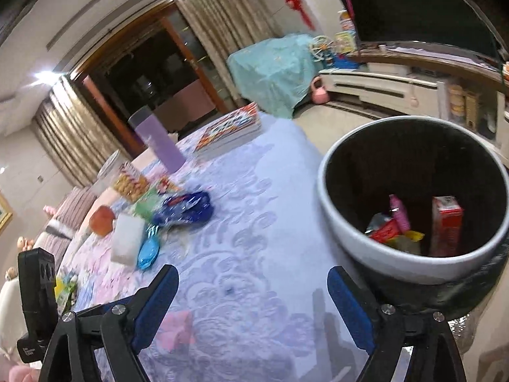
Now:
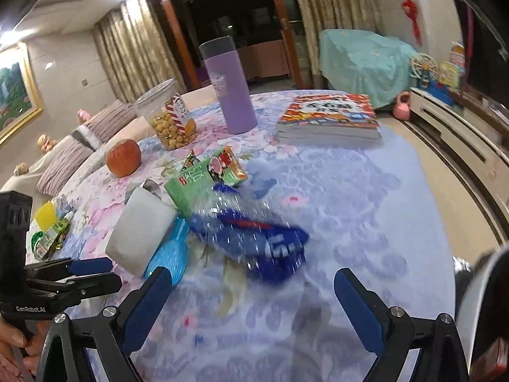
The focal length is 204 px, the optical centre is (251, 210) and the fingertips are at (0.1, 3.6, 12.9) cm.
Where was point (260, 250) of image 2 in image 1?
[184, 207]
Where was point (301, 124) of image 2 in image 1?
[208, 145]
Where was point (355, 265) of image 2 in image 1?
[240, 197]
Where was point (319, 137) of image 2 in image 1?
[222, 148]
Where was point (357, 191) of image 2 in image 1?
[245, 165]
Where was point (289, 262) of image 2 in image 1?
[201, 207]
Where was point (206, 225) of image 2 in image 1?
[160, 214]
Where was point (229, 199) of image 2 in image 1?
[167, 195]
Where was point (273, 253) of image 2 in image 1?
[190, 205]
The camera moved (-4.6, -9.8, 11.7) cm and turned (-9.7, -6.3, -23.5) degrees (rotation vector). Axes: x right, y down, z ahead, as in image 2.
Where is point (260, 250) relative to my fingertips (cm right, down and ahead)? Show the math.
Match in image 1: (184, 207)
Lens distortion: small
Corrected for the turn = (184, 207) rotated by (9.7, 6.3, 23.5) degrees = (220, 151)
Disparity in y = 151 - 250 = -99 px
Pixels from centre = 151 - 210 = -59 px
Depth = (focal length × move down - pixels from centre × move ahead) / disparity = (204 × (-9.8) - (-59) × 11.7) / (-99) = (-1999.2 - (-690.3)) / (-99) = -1308.9 / (-99) = 13.2 cm
Right of the camera = (x - centre x) × depth / focal length = (260 - 251) × 13.2 / 204 = 0.6 cm
Down from the camera = (y - centre y) × depth / focal length = (250 - 210) × 13.2 / 204 = 2.6 cm
Offset = (right, down, depth) - fingertips = (0.6, 2.6, 13.2) - (0.1, 3.6, 12.9) = (0.5, -1.0, 0.3) cm
Would closing now pinch that exact spot? maybe
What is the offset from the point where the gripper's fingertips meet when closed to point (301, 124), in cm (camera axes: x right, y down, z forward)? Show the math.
Match in image 1: (208, 145)
Lens distortion: too large to triangulate
Estimated depth ≈ 28.0 cm
Right of the camera ≈ 7.5 cm
Down from the camera ≈ -12.9 cm
Offset = (right, down, depth) - fingertips = (7.5, -12.9, 28.0) - (0.1, 3.6, 12.9) = (7.4, -16.5, 15.1) cm
Would closing now pinch that exact spot? no
